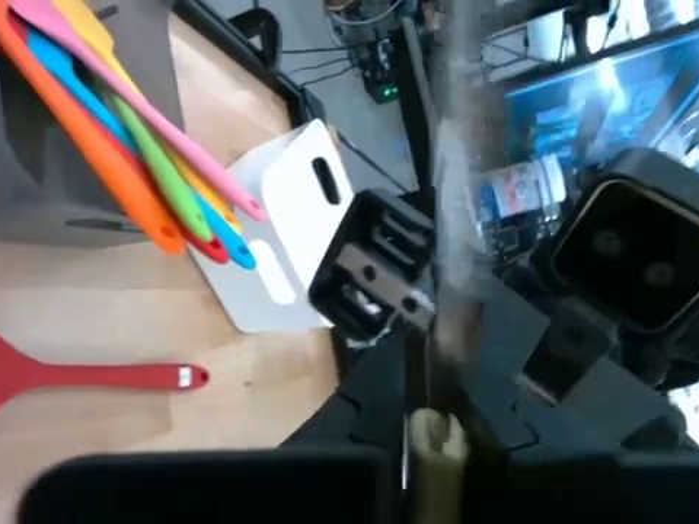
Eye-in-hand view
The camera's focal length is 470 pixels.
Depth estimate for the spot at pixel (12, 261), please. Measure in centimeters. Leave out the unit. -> 23.9
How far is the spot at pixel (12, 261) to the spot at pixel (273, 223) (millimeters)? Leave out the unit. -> 150
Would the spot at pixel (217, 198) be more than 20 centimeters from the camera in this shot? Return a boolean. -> true
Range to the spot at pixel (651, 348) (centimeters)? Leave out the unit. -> 15.3
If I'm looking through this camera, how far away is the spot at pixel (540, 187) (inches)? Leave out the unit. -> 39.3
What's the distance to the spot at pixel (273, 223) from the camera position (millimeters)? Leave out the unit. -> 333
